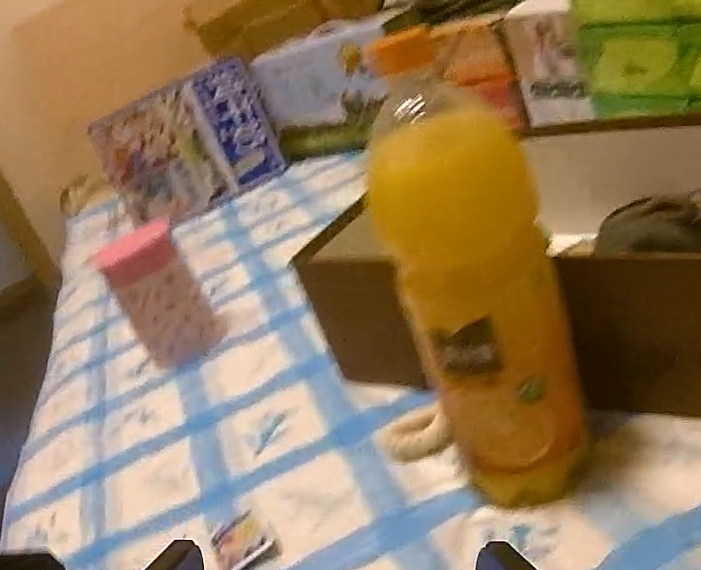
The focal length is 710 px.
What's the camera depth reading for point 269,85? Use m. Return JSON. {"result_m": 1.23}
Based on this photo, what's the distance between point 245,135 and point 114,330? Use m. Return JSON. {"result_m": 0.47}
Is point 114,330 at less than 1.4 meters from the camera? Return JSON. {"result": true}
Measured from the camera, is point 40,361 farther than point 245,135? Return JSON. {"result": true}
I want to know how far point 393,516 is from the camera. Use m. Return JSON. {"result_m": 0.45}
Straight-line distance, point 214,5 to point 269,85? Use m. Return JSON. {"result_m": 0.65}
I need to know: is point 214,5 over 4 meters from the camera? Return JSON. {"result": false}
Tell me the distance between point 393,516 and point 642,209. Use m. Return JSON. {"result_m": 0.28}
